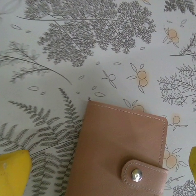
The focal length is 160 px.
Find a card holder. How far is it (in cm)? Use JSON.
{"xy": [117, 147], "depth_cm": 13.1}
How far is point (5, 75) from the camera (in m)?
0.139
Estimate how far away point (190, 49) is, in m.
0.178
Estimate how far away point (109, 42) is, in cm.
16.1
